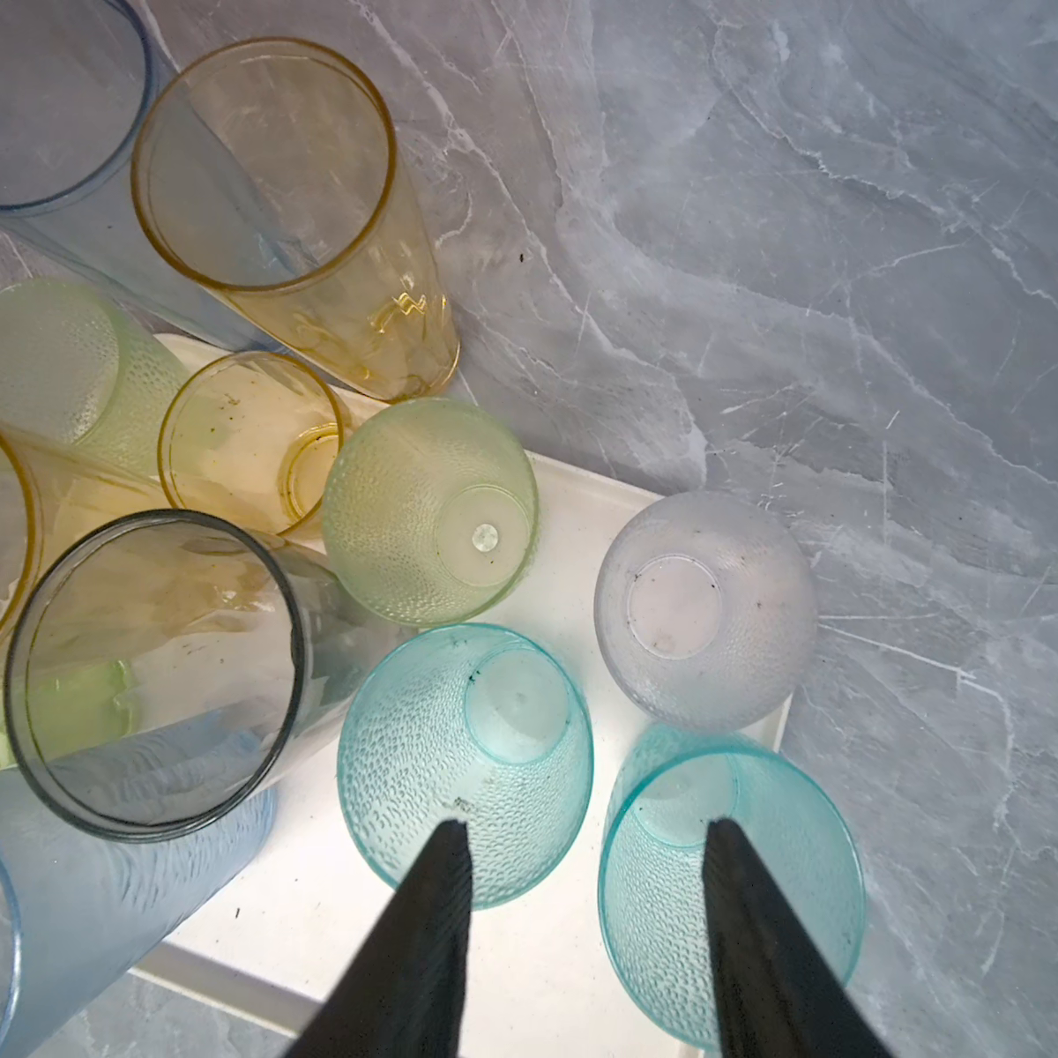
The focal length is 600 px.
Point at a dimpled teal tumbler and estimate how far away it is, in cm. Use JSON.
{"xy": [467, 736], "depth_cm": 19.3}
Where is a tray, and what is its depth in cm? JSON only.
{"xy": [261, 953], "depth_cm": 28.1}
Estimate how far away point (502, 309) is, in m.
0.327
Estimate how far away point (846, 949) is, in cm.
17.4
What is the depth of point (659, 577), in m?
0.206
